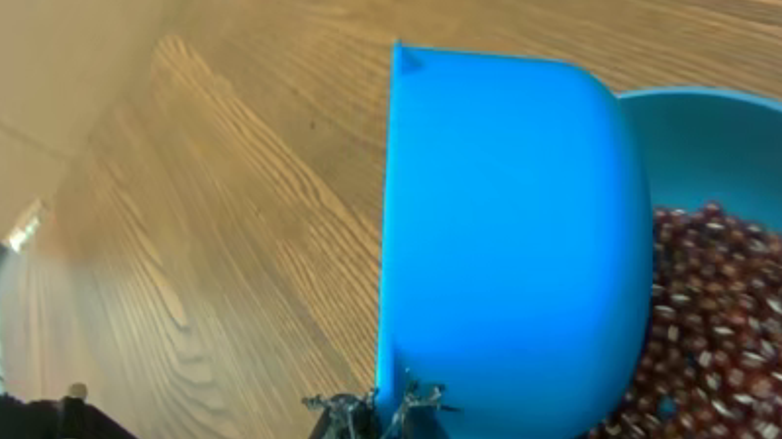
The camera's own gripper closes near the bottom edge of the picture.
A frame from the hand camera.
the bright blue bowl near x=743, y=151 target offset from the jaw tips:
right by 4.2 in, up by 0.1 in, forward by 4.5 in
Aim at the small blue scoop near x=565, y=289 image vertical direction:
up
tool tip to the small blue scoop near x=565, y=289 along axis:
0.5 in
the small blue scoop near x=565, y=289 horizontal offset from tool tip:
right by 1.0 in
